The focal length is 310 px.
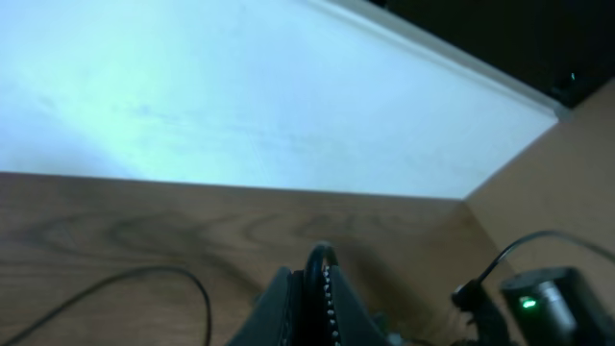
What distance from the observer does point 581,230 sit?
2.560 ft

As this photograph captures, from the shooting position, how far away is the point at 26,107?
14.47 inches

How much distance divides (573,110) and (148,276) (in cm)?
104.2

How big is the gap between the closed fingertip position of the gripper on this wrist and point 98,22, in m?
0.374

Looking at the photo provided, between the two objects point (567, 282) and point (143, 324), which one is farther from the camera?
point (143, 324)

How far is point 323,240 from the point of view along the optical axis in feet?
2.047

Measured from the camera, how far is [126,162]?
47.9 cm

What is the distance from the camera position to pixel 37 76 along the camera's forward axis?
34.7 cm

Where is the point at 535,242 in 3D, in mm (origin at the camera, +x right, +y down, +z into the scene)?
(628, 193, 860)

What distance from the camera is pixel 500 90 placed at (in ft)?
2.178

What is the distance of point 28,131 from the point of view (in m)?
0.391

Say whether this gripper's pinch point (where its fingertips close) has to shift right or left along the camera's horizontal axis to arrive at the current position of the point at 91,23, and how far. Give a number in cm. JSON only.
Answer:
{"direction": "left", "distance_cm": 22.9}

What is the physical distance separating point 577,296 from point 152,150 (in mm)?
538

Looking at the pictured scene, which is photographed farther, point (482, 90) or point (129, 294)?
point (482, 90)

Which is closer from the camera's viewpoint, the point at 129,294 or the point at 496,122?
the point at 129,294

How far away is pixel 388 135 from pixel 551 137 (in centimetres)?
54.0

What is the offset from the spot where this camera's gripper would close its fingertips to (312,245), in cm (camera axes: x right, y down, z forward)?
(0.7, 10.5, 50.7)

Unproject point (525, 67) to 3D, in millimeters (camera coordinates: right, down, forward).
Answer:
(500, -245, 718)

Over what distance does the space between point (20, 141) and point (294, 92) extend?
0.368 meters

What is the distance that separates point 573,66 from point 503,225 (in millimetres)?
458

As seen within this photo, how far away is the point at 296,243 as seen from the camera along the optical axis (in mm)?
586

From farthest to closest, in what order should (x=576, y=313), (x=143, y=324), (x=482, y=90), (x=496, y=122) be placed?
(x=496, y=122)
(x=482, y=90)
(x=143, y=324)
(x=576, y=313)

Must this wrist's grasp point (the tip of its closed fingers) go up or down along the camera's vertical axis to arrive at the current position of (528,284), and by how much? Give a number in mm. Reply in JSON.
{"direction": "down", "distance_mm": 74}

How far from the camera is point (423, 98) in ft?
1.937

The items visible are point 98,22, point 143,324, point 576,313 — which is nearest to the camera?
point 576,313

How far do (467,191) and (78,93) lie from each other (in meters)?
1.029

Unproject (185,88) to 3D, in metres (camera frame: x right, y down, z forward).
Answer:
(-0.166, -0.113, 0.416)
